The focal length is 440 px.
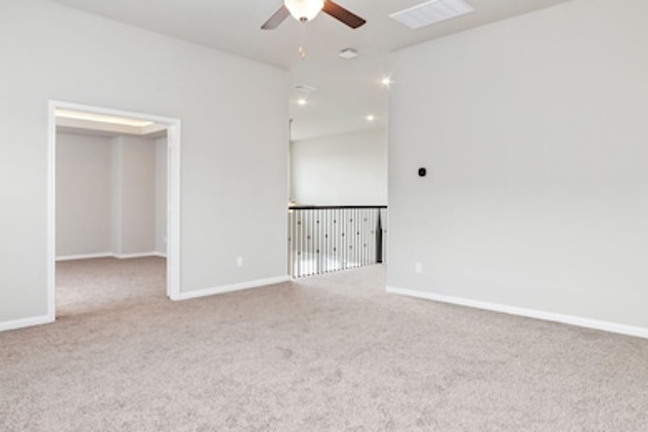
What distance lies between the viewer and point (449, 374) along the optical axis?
119 inches

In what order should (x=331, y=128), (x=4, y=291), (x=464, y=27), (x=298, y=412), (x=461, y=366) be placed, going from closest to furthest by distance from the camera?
(x=298, y=412) < (x=461, y=366) < (x=4, y=291) < (x=464, y=27) < (x=331, y=128)

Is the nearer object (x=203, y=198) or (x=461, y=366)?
(x=461, y=366)

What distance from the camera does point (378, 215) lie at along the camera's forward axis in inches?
366

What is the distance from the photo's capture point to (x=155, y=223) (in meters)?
9.30

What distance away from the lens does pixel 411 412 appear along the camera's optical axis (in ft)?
8.13

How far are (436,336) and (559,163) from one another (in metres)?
2.06

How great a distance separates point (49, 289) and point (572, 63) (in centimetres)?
540

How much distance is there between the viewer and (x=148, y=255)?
9.11 m

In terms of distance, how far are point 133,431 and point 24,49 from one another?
3.57 m

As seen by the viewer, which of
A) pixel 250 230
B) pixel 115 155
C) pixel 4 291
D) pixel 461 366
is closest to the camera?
pixel 461 366

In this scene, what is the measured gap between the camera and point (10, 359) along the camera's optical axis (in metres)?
3.18

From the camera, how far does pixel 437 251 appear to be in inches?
205

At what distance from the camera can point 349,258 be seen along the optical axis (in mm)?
9840

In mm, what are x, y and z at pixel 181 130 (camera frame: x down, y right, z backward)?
(-1012, -1681, -5125)

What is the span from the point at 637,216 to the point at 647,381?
1551 millimetres

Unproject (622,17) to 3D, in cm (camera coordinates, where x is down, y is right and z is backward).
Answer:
(-174, 260, -390)

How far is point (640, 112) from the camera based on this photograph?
3.86m

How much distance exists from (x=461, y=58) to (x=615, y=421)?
3.78 m

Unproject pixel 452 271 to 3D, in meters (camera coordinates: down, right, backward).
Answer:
(0.62, 1.45, -5.10)

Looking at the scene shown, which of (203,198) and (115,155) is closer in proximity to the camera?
(203,198)

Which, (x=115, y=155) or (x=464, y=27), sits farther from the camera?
(x=115, y=155)

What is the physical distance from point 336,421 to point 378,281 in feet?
13.6
